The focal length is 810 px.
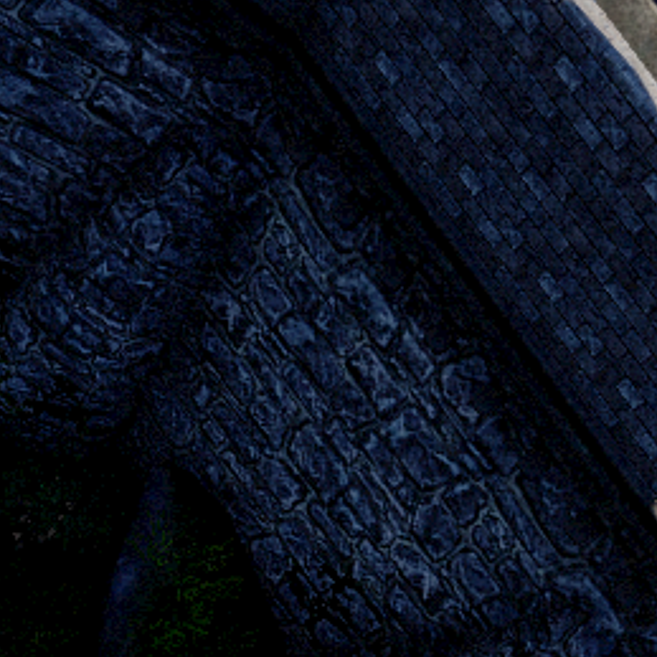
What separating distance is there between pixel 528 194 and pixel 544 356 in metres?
1.77

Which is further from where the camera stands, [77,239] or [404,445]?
[77,239]

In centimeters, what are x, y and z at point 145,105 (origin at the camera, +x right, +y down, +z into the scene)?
(-226, -275, 1174)

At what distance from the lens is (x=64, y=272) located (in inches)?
504

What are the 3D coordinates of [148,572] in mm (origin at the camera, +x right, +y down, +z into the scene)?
(-2796, 3882, 12872)

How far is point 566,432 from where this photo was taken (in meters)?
9.14

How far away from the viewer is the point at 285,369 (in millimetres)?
12234

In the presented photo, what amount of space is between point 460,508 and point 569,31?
231 inches

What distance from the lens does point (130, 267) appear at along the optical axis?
12.4m

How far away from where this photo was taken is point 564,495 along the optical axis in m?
9.73

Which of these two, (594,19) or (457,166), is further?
(457,166)

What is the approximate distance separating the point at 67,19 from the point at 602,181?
265 inches

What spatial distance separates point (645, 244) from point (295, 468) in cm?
644

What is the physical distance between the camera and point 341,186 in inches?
435

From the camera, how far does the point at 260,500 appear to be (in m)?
13.1

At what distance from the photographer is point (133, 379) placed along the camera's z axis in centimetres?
1346

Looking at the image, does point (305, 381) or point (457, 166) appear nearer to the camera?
point (457, 166)

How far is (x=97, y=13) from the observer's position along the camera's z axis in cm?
1102

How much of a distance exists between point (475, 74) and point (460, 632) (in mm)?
7331

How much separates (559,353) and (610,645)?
396cm

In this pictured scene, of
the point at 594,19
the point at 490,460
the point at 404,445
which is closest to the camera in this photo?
the point at 594,19

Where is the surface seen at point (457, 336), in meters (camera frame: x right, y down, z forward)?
(1.64, 0.13, 10.19)

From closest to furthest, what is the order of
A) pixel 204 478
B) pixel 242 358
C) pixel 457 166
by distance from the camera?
pixel 457 166, pixel 242 358, pixel 204 478
